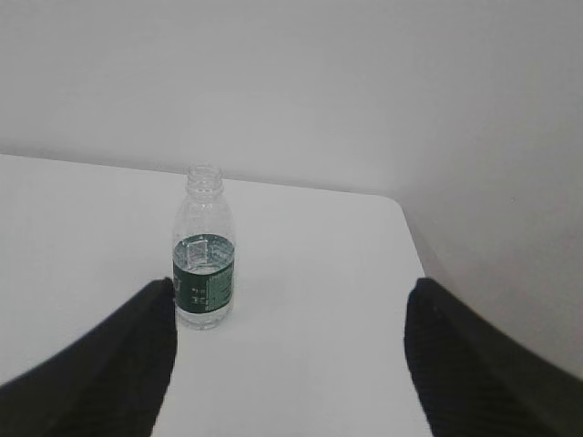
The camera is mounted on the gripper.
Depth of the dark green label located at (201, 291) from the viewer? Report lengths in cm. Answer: about 43.2 cm
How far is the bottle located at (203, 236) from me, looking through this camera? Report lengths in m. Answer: about 0.418 m
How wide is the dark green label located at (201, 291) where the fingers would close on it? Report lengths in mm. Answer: about 57 mm
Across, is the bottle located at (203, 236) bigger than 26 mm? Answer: yes
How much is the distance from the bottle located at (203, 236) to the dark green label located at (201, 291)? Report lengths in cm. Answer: about 5.7 cm
